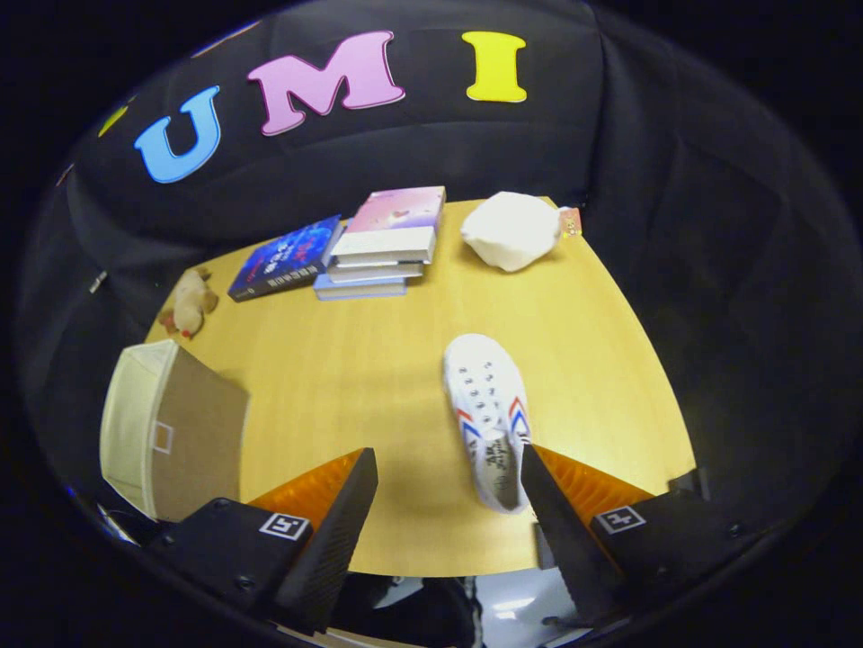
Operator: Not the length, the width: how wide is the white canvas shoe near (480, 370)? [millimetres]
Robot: 67 mm
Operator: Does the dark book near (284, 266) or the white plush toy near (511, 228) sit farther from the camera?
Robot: The dark book
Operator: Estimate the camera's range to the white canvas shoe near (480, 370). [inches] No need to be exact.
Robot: 12 in
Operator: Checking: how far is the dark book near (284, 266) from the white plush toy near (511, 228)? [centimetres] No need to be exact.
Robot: 41 cm
